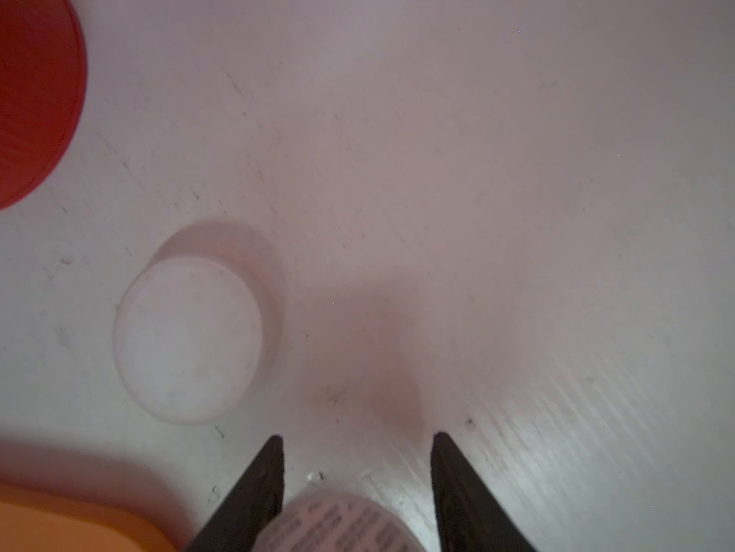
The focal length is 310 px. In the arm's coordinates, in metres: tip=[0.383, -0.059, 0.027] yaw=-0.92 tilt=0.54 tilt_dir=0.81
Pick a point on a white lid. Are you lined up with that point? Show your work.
White lid: pixel (189, 339)
Going straight down, the gripper lands at: (367, 429)
Error right in the picture ≈ -0.061 m
Error up in the picture ≈ 0.030 m
Picture right, in the arm's axes = (cos(yaw), sin(yaw)) = (cos(-0.92), sin(-0.92)) = (0.606, -0.796)
Picture up, in the arm's axes = (-sin(yaw), cos(yaw)) = (0.796, 0.606)
Move = error right × picture right + error up × picture up = -0.061 × (0.606, -0.796) + 0.030 × (0.796, 0.606) = (-0.013, 0.067) m
New position = tip + move = (0.383, -0.059) + (-0.013, 0.067) = (0.370, 0.008) m
Length of the move = √((-0.013)² + 0.067²) = 0.068 m
Lined up (within 0.02 m)? 0.068 ≥ 0.02, so no
